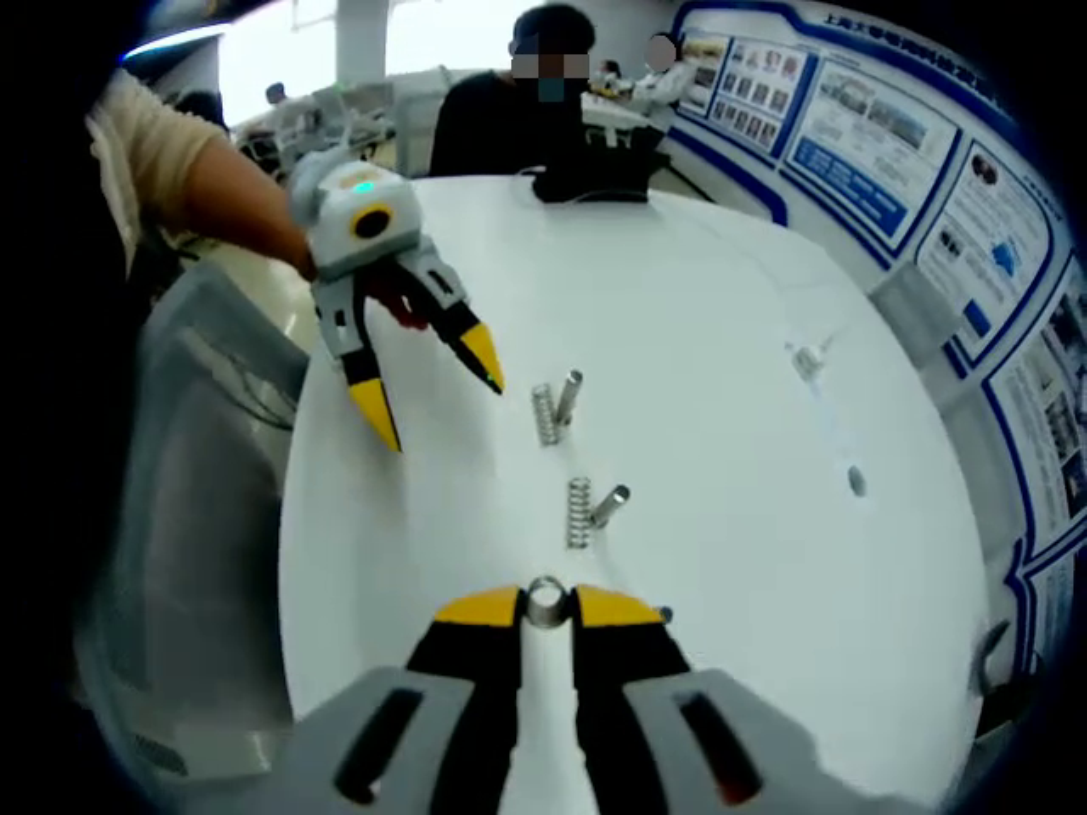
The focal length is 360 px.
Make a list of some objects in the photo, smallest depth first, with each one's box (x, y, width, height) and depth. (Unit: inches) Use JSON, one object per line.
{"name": "metal rod", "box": [589, 484, 41, 46], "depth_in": 8.3}
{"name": "metal rod", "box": [555, 370, 29, 56], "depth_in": 11.3}

